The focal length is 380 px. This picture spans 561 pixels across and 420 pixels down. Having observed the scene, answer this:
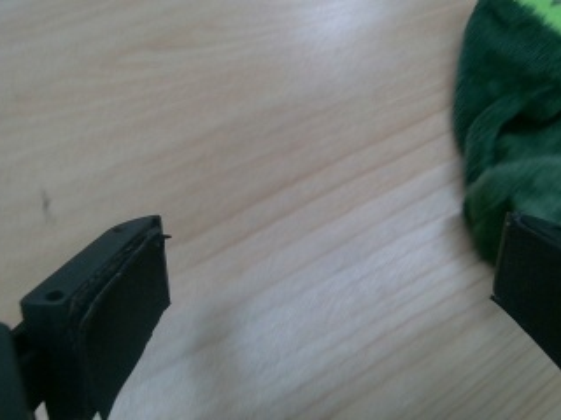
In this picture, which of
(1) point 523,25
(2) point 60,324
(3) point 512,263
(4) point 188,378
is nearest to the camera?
(2) point 60,324

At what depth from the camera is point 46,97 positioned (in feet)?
0.569

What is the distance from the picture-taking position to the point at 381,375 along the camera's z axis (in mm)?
114

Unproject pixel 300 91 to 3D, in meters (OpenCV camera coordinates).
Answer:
(0.009, -0.052, 0.168)

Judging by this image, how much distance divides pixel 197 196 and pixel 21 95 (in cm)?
10.3

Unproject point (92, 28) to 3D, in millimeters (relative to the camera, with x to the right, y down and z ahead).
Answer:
(-96, -93, 194)

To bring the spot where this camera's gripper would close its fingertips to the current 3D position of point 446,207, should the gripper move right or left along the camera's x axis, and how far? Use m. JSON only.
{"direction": "right", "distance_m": 0.048}

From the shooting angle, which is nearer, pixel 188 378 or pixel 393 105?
pixel 188 378

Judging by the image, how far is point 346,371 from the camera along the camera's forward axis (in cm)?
11.5

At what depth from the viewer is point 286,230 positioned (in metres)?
0.138

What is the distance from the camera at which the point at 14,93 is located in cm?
17.5

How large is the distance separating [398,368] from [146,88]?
153 millimetres

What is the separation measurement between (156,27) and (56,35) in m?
0.051

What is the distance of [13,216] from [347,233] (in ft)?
0.414

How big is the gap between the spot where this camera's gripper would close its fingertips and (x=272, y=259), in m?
0.028

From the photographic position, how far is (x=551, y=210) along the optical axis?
0.122 m

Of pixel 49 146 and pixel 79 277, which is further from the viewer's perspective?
pixel 49 146

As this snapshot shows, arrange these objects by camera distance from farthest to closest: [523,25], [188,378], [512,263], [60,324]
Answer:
[523,25], [188,378], [512,263], [60,324]

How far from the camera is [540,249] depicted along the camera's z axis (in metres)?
0.077

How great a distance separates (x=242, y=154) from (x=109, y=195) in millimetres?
54

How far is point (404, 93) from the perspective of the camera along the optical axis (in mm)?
165

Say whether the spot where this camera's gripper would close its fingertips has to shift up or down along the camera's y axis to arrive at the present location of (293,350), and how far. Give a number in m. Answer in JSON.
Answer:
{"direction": "down", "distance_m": 0.038}

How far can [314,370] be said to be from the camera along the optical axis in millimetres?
116

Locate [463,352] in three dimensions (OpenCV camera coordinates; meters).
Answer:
(0.057, 0.044, 0.116)

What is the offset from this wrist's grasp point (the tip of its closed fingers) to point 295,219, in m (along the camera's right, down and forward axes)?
(-0.008, -0.003, 0.027)

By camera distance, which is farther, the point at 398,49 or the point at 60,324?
the point at 398,49

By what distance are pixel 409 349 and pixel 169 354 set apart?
0.075m
